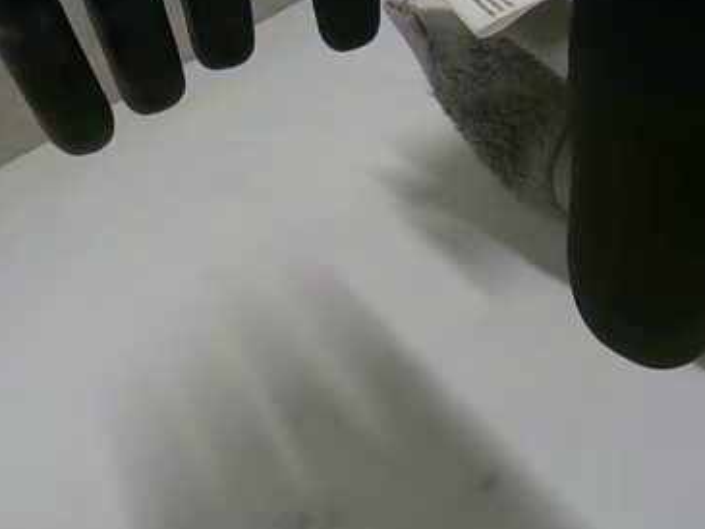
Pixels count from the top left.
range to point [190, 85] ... 65.3 centimeters
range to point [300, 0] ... 71.3 centimeters
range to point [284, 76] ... 58.5 centimeters
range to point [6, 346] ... 41.1 centimeters
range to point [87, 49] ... 66.4 centimeters
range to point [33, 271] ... 47.3 centimeters
